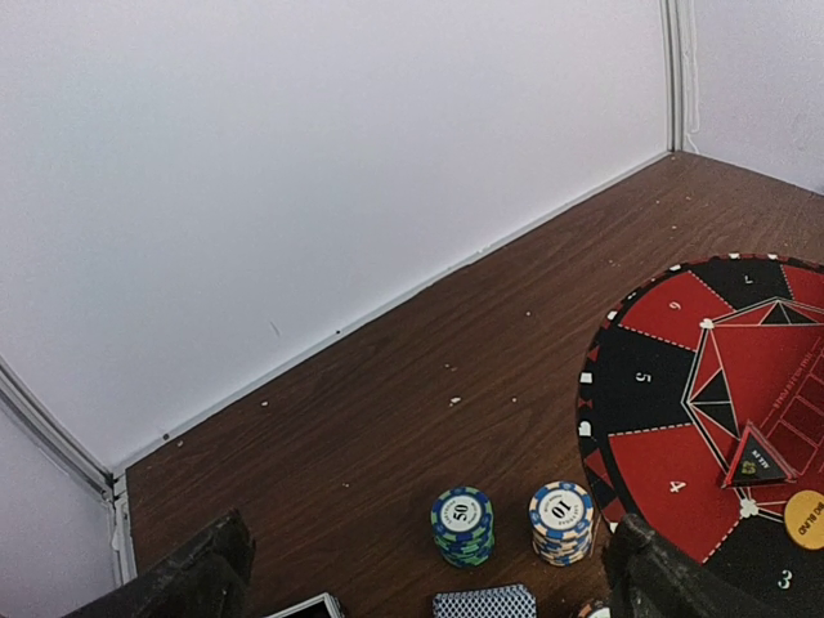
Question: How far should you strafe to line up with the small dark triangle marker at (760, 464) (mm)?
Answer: Something like 261 mm right.

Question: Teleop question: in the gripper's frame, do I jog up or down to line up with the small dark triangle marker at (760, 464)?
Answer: It's down.

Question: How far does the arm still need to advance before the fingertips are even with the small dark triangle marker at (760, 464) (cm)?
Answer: Something like 12.7 cm.

